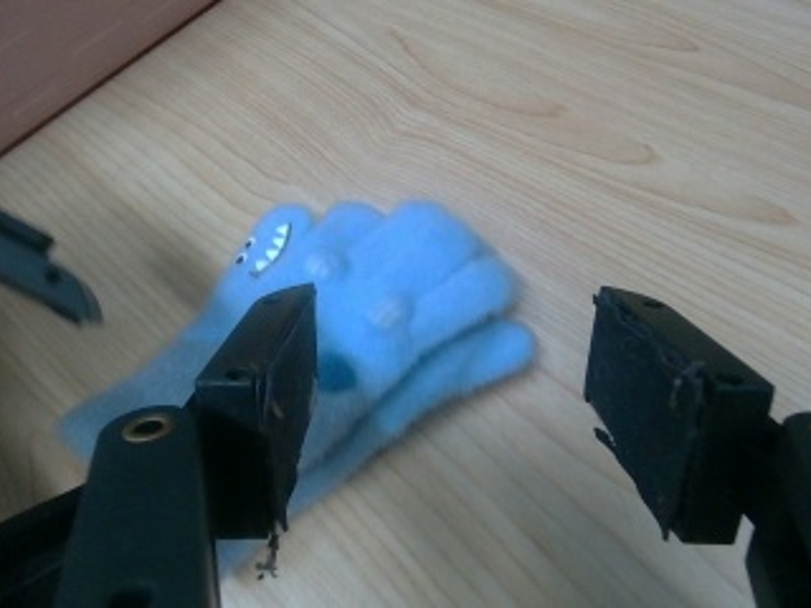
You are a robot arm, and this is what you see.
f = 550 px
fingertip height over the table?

63 mm.

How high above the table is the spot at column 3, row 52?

38 mm.

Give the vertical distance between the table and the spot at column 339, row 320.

19 mm.

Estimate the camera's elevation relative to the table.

164 mm.

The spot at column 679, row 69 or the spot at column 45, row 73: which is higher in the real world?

The spot at column 45, row 73.

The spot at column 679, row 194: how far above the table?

0 mm.

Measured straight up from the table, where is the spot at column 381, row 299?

19 mm.

